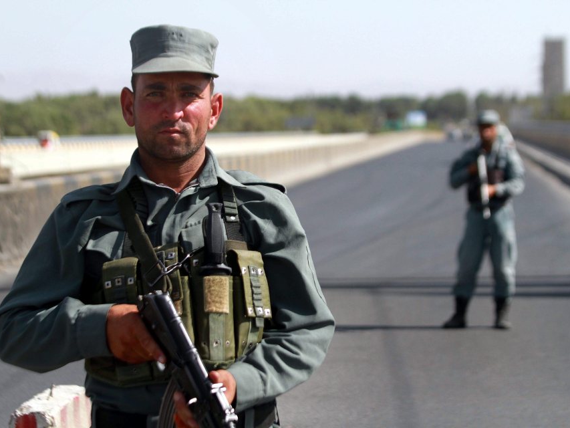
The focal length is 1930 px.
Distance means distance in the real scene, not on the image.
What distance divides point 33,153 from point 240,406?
6926 centimetres

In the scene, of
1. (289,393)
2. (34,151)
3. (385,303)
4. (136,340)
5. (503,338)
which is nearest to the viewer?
(136,340)

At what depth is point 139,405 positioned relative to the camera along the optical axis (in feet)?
16.7

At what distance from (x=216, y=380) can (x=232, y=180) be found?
2.45ft

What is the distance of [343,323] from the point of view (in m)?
18.1

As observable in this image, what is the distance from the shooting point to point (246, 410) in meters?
5.03

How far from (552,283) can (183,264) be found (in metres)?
17.8

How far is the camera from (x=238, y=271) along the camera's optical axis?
500 centimetres

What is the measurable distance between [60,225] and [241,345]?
22.7 inches

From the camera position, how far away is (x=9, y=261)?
77.9ft

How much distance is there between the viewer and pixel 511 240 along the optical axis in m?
17.6

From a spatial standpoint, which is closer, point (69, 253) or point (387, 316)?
point (69, 253)

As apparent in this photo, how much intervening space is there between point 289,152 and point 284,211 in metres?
62.6

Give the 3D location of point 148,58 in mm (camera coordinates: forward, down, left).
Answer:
(5121, -411, 361)

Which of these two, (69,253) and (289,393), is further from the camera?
(289,393)

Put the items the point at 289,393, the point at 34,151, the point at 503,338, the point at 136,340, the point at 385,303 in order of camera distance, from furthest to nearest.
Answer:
the point at 34,151, the point at 385,303, the point at 503,338, the point at 289,393, the point at 136,340

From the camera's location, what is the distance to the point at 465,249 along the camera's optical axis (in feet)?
58.6

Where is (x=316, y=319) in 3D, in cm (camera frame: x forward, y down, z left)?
(516, 28, -8)

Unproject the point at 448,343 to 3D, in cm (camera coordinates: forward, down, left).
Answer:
(1621, 108, -137)

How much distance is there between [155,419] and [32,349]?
1.20ft

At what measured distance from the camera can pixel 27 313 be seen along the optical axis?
16.5 ft

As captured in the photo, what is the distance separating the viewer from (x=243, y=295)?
5013 mm

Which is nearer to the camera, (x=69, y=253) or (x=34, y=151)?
(x=69, y=253)
